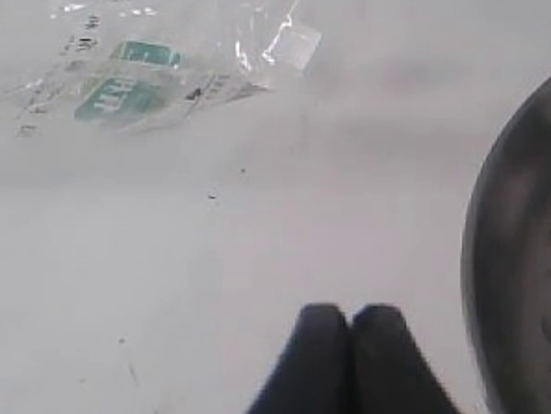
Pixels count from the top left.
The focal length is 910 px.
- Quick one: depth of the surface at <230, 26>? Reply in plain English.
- In camera coordinates, the surface at <230, 26> has a depth of 33.7 cm.
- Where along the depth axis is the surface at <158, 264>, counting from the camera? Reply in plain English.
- The surface at <158, 264> has a depth from the camera of 29.3 cm.
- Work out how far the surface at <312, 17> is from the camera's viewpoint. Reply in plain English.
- The surface at <312, 17> sits 36.8 cm from the camera.
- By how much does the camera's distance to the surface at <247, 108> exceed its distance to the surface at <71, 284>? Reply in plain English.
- The camera's distance to the surface at <247, 108> is greater than its distance to the surface at <71, 284> by 4.4 cm.
